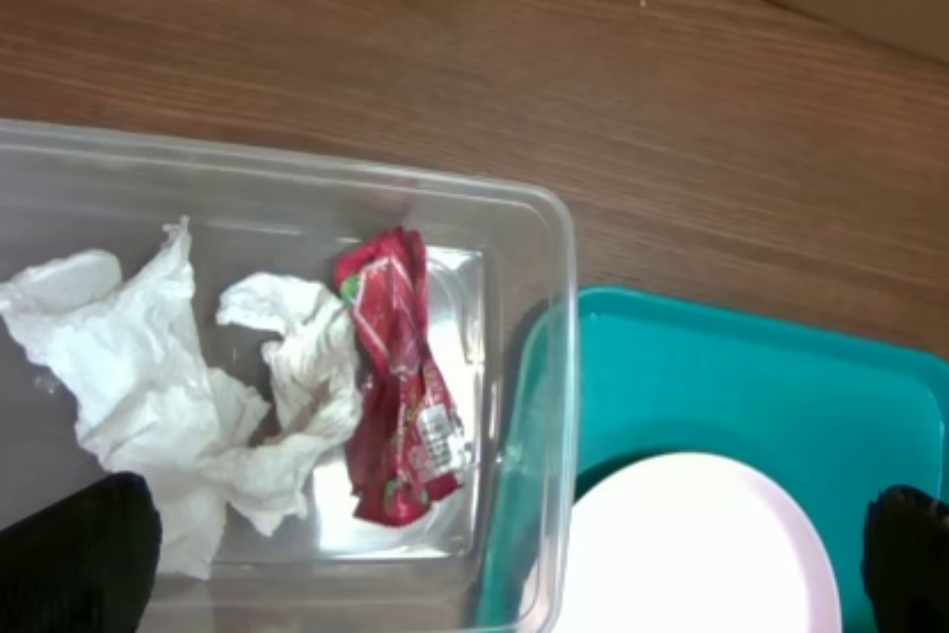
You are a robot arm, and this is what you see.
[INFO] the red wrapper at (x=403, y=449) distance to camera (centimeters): 34.3
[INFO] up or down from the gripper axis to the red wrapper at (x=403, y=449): down
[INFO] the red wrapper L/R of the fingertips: left
